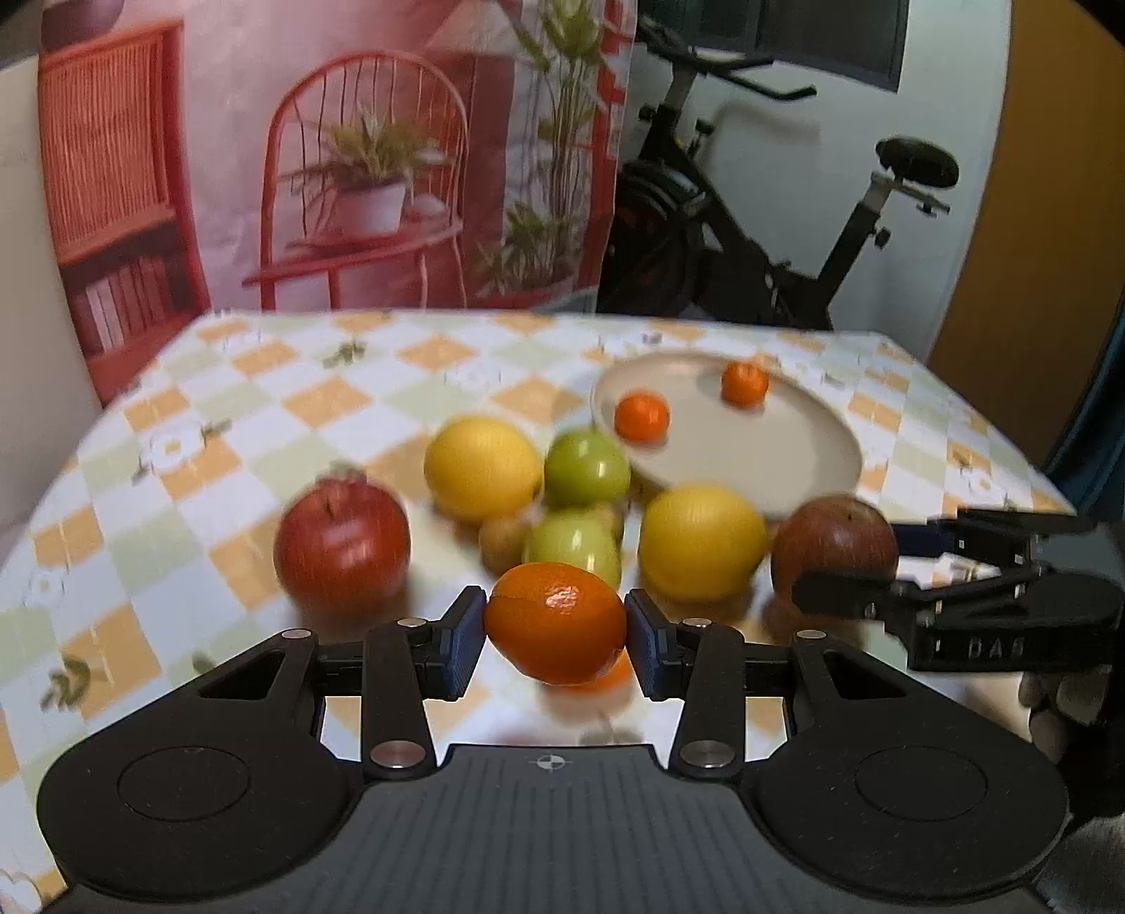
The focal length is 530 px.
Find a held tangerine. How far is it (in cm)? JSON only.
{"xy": [555, 624], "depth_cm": 13.4}
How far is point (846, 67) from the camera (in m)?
0.985
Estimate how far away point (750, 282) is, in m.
1.220
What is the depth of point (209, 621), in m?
0.213
